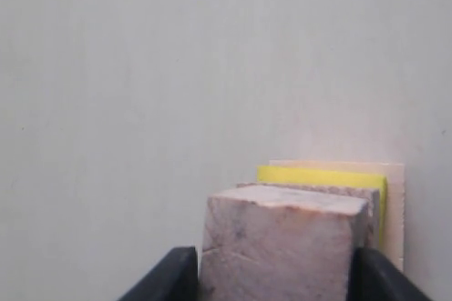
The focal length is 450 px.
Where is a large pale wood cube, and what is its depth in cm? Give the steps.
Pixel: (280, 244)
Edges: (203, 255), (348, 285)
Span in the image = √((348 - 203)² + (285 - 255)²) = 148 px
Real span ≈ 3.7 cm
Distance = focal length · real span / span in the image = 450 · 3.7 / 148 = 11.2 cm
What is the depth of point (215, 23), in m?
0.37
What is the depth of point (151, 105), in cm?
37.7
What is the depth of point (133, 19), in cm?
38.7
